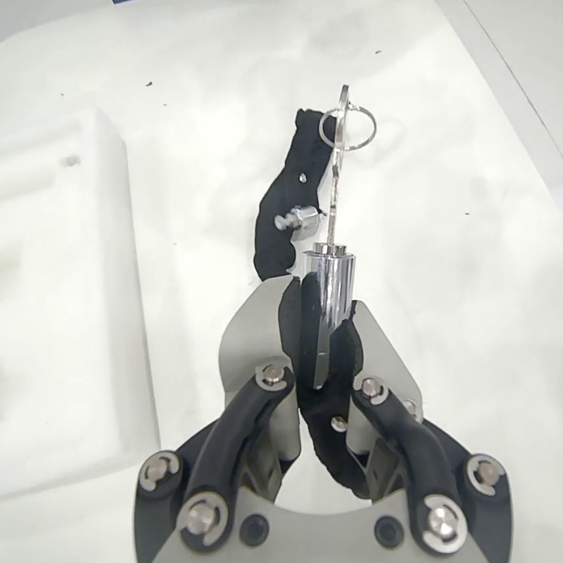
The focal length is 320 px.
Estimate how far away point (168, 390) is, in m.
0.227
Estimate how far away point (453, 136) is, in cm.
30.0
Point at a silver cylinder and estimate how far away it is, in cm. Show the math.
Pixel: (326, 306)
Opposite edges: (321, 386), (330, 245)
Apparent span = √((330 − 321)² + (386 − 245)²) = 141 px
Real span ≈ 5.3 cm
Depth = focal length × real span / apparent span = 320 × 5.3 / 141 = 12.0 cm
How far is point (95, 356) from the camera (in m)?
0.199
